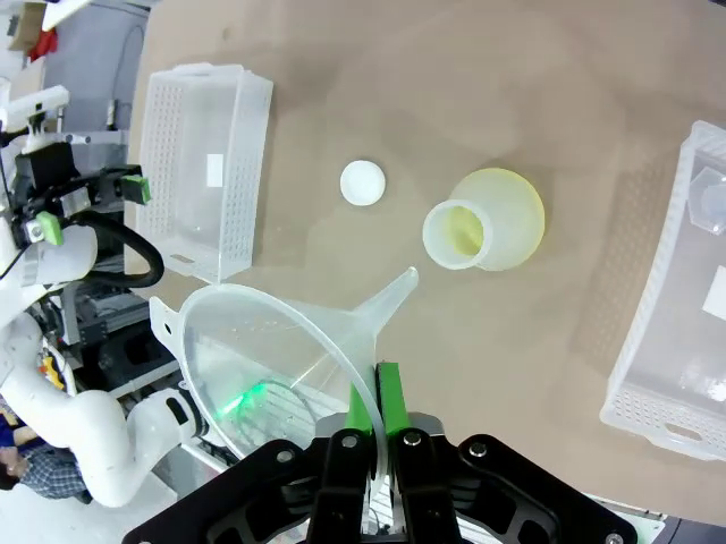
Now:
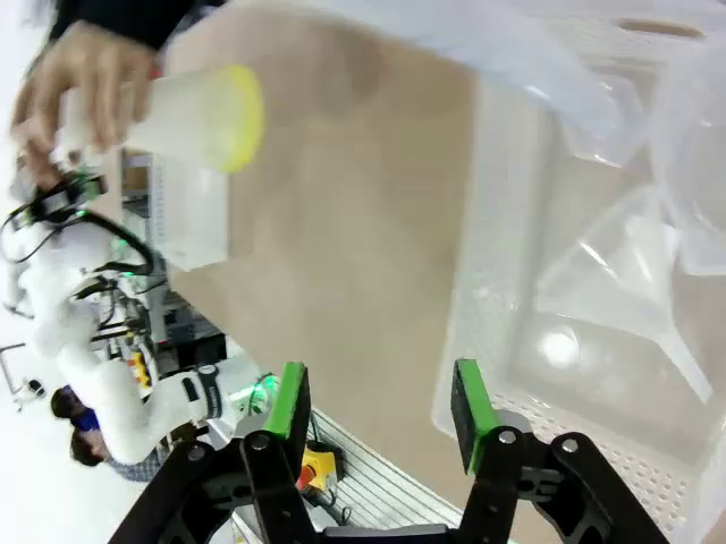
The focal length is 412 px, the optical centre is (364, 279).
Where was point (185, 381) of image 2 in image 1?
[169, 402]
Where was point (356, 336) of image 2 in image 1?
[461, 350]
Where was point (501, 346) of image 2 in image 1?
[622, 352]
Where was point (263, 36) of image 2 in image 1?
[335, 18]
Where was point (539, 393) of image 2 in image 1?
[640, 383]
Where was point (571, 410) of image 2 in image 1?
[662, 393]
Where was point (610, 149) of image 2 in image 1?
[710, 216]
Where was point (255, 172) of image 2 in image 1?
[312, 173]
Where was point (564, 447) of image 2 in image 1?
on the gripper
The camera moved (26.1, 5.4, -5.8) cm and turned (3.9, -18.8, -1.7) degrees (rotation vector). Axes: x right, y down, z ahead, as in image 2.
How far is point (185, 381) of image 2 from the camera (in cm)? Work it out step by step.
In image 1: (169, 402)
Lens distortion: too large to triangulate
Estimated depth ≈ 83.8 cm
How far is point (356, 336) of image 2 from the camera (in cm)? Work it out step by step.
In image 1: (461, 350)
Lens distortion: small
Corrected for the turn = (461, 350) rotated by (-3.9, 18.8, 1.7) degrees = (622, 398)
Disparity in x = 622 − 356 = 266 px
Pixels from centre = 622 − 364 = 258 px
Depth = (focal length × move right − pixels from centre × move ahead) ÷ disparity = (412 × 26.1 − 258 × (-5.8)) ÷ 266 = (10753.2 − (-1496.4)) ÷ 266 = 12249.6 ÷ 266 = 46.1 cm
